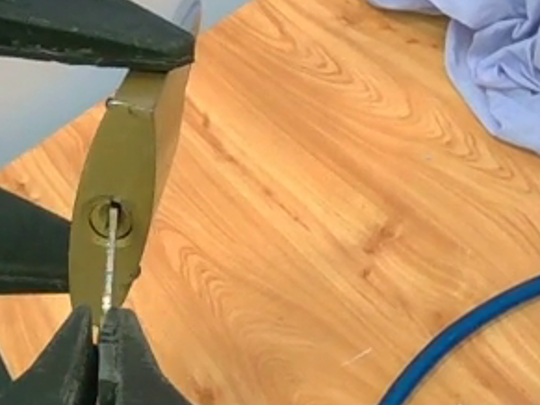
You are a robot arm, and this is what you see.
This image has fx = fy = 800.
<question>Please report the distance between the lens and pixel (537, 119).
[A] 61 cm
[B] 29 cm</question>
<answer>[A] 61 cm</answer>
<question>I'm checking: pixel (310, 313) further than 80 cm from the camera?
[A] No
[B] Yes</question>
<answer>[A] No</answer>
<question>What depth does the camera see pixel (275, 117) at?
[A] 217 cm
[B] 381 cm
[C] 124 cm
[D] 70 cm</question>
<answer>[D] 70 cm</answer>
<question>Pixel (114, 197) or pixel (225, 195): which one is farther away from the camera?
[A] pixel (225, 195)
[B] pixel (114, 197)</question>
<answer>[A] pixel (225, 195)</answer>
